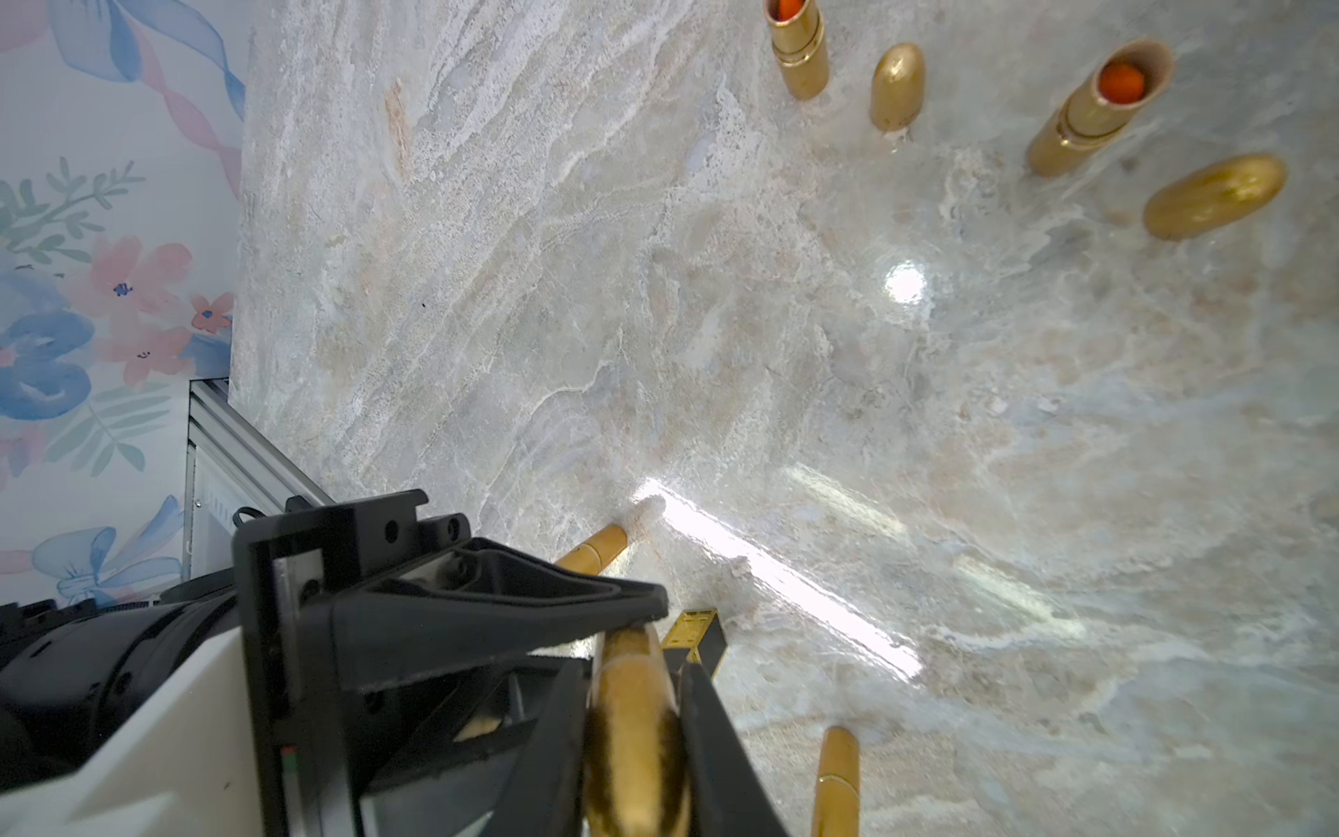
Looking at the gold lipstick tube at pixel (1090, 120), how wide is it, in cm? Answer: About 1.8cm.
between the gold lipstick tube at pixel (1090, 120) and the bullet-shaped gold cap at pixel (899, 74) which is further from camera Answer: The bullet-shaped gold cap.
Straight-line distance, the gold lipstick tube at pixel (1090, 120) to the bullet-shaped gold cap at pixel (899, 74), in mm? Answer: About 60mm.
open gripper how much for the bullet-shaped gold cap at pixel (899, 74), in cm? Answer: About 2.1cm.
